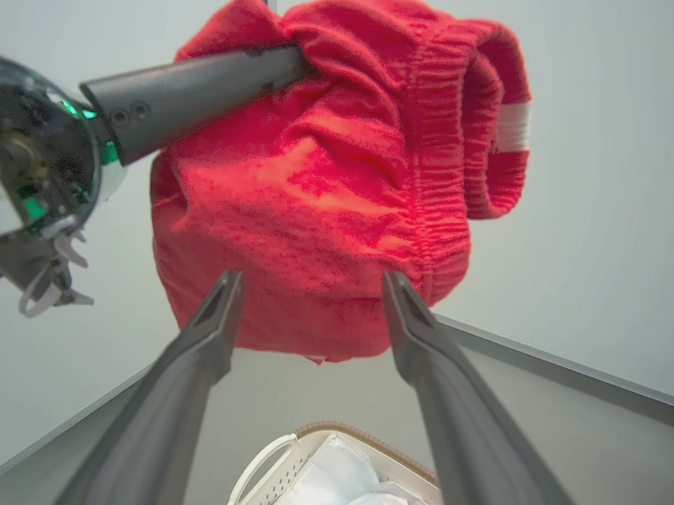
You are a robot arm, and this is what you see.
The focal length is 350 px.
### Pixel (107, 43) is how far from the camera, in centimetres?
approximately 48.5 cm

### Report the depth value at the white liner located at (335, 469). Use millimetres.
approximately 421 mm

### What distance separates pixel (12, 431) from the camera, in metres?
approximately 0.459 m

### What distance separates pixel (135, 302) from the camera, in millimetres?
approximately 605 mm

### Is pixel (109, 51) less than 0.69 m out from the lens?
yes

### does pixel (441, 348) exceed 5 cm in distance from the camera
yes

